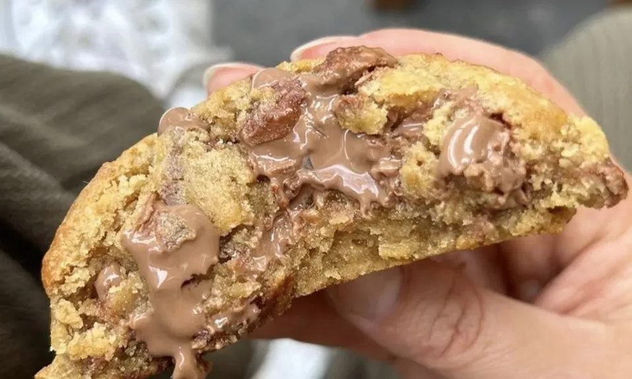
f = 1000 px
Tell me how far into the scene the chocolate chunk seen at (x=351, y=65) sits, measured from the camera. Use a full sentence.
Measured from the camera, the chocolate chunk seen at (x=351, y=65) is 19.2 cm away.

